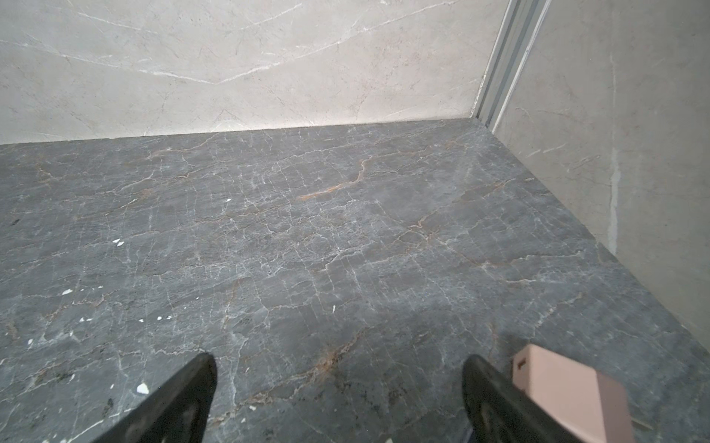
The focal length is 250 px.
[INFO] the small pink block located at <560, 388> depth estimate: 14.3 cm
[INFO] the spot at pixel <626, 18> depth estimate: 27.3 cm
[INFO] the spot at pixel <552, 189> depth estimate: 36.4 cm
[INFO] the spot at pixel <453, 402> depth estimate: 16.0 cm
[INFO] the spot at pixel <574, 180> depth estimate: 33.4 cm
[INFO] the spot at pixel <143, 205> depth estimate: 26.9 cm
